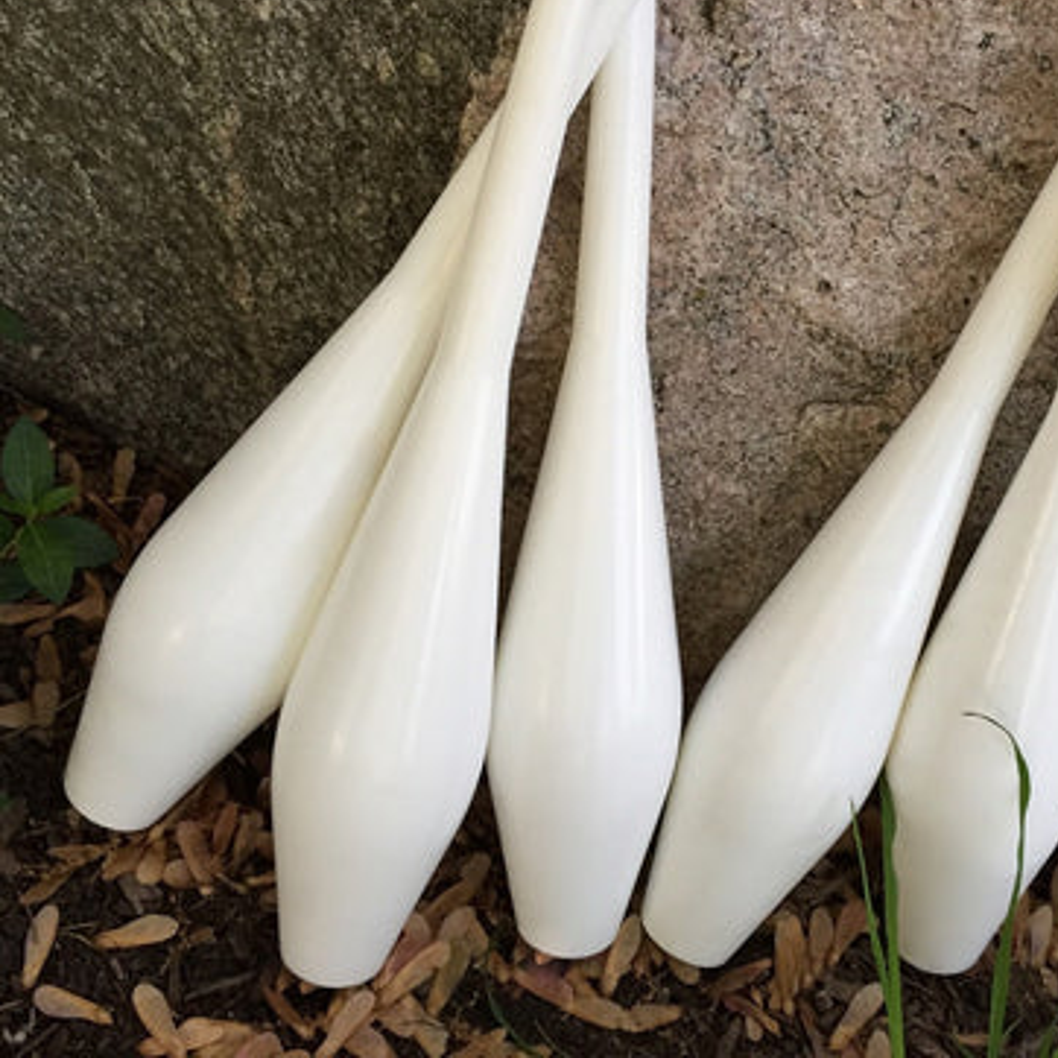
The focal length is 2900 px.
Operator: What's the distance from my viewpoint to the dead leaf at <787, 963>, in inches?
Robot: approx. 50.2 inches
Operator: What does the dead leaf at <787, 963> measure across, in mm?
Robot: approx. 14 millimetres
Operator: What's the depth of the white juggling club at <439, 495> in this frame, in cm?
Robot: approx. 116.7 centimetres
